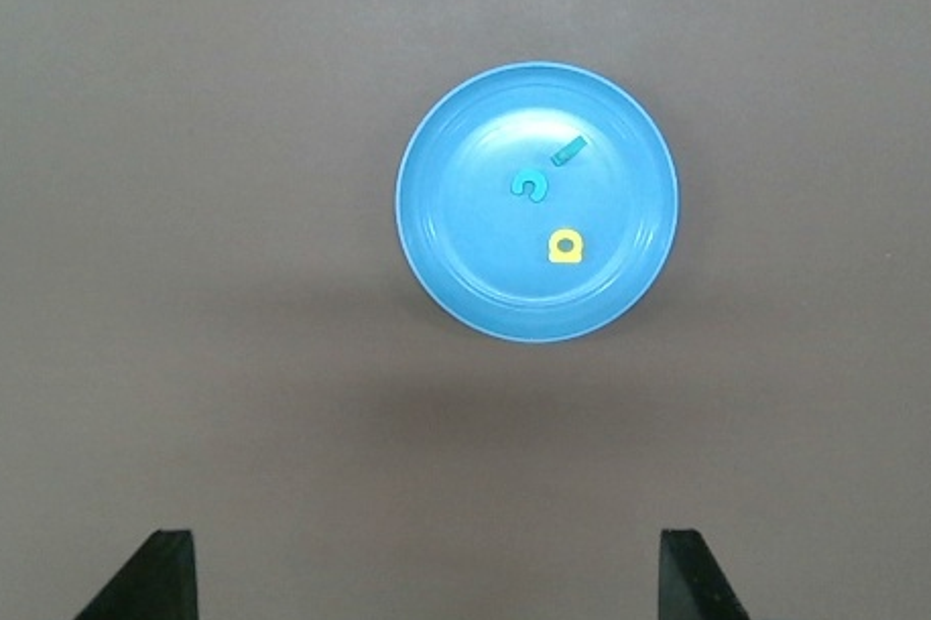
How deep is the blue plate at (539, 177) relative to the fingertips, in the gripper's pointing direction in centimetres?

41.0 centimetres.

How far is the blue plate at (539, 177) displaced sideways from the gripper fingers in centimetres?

Right: 5.2 centimetres.

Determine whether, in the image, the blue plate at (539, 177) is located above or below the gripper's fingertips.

Above.

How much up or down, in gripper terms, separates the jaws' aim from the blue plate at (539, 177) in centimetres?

Up: 7.7 centimetres.

